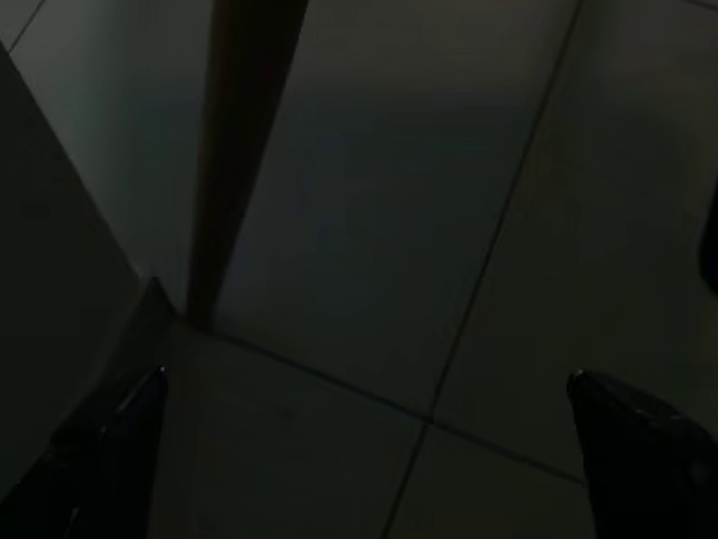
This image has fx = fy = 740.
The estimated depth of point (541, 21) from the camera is 889 millimetres.
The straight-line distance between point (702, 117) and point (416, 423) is 483 millimetres.
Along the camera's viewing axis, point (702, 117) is 857 millimetres out.
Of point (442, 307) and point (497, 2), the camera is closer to point (442, 307).
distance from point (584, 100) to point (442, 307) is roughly 302 millimetres
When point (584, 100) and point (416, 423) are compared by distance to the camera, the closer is point (416, 423).
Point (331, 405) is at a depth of 709 millimetres.
